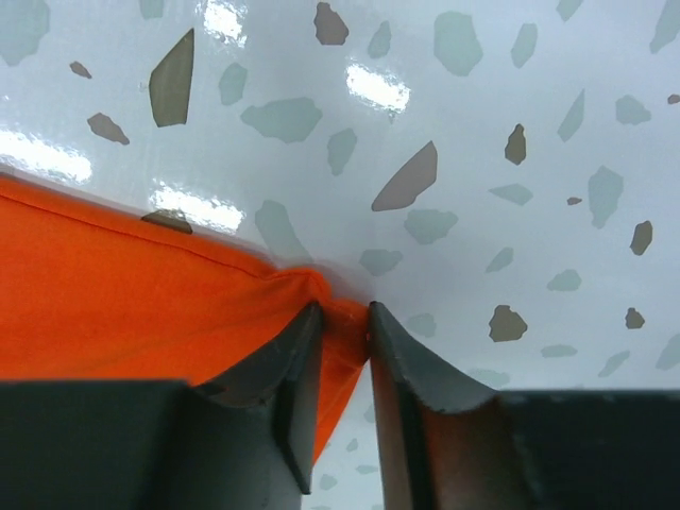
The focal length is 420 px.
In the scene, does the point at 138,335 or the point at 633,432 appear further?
the point at 138,335

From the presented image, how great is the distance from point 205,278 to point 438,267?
80 mm

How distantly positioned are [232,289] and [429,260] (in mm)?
69

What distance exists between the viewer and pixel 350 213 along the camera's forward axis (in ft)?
0.449

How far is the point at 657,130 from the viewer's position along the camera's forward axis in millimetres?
136

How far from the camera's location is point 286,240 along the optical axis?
13.9 centimetres

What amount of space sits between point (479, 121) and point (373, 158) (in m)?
0.035

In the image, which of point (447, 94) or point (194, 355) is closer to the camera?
point (447, 94)

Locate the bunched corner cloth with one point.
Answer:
[128, 287]

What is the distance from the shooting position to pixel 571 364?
0.587 ft

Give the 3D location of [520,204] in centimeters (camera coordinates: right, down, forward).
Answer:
(5.9, -1.9, 14.2)

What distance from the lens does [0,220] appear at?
121 mm

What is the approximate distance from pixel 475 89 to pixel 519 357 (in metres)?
0.109

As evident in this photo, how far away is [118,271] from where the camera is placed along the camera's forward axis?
132mm

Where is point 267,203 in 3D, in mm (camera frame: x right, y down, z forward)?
(-26, -18, 132)

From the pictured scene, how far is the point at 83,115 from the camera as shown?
115 millimetres

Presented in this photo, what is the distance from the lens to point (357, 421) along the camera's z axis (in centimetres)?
18.0

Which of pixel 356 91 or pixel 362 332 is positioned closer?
pixel 356 91
